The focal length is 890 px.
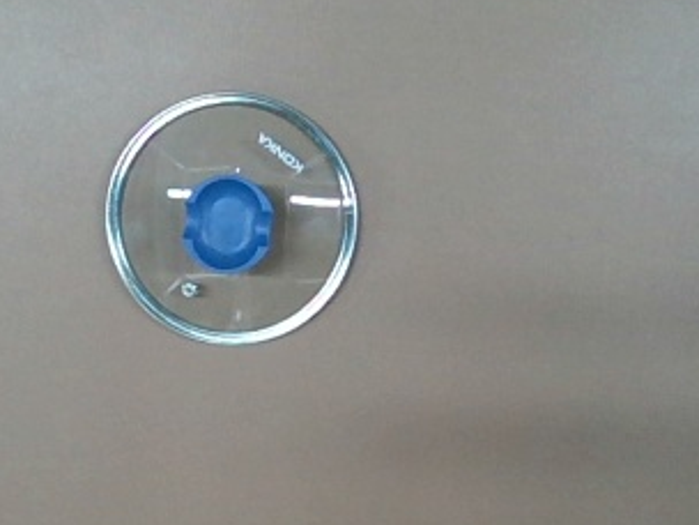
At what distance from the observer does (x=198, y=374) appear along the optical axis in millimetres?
630

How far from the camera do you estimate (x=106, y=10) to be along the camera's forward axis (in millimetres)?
600

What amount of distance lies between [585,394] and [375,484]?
6.45 inches

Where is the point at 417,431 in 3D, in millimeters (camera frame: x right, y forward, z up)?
(48, 643, -123)

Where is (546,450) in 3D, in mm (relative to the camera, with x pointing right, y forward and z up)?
(142, 651, -137)

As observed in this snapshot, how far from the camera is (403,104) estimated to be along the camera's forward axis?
0.619 m

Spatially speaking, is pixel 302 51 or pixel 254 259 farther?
pixel 302 51

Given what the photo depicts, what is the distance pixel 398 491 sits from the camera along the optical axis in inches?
25.49

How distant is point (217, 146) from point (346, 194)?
0.308 feet

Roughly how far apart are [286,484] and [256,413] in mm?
58

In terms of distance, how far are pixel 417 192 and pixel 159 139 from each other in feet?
0.591

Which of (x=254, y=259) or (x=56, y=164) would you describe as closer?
(x=254, y=259)

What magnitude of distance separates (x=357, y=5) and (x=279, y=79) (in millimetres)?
70

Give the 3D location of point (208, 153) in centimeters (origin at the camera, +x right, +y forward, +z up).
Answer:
(-9.8, 61.3, 7.4)

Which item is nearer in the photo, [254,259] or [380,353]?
[254,259]

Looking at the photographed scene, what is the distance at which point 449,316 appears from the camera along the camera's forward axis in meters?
0.636

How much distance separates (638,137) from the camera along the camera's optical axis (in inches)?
24.83

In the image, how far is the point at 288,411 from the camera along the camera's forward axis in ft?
2.088

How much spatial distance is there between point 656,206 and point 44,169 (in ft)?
1.387

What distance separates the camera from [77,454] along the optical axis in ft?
2.071

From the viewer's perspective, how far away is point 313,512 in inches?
25.42
